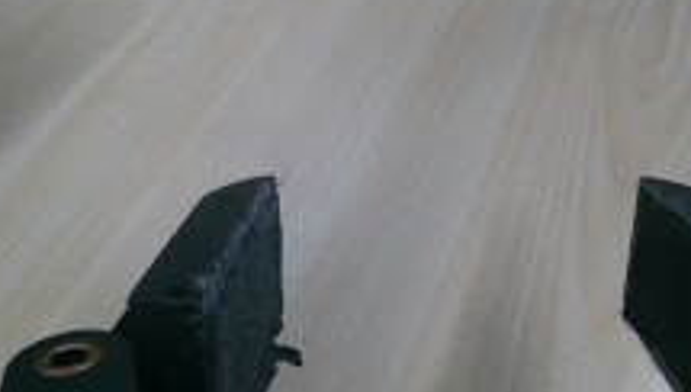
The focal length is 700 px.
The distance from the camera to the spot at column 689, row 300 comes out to nine centimetres.
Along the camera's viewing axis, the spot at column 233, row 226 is nine centimetres out.
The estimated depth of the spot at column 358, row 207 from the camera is eighteen centimetres.
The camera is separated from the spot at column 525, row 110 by twenty centimetres.
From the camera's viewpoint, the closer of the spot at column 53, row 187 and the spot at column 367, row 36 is the spot at column 53, row 187.
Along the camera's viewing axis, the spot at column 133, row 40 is twenty-three centimetres out.
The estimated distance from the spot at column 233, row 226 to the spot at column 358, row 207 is ten centimetres.
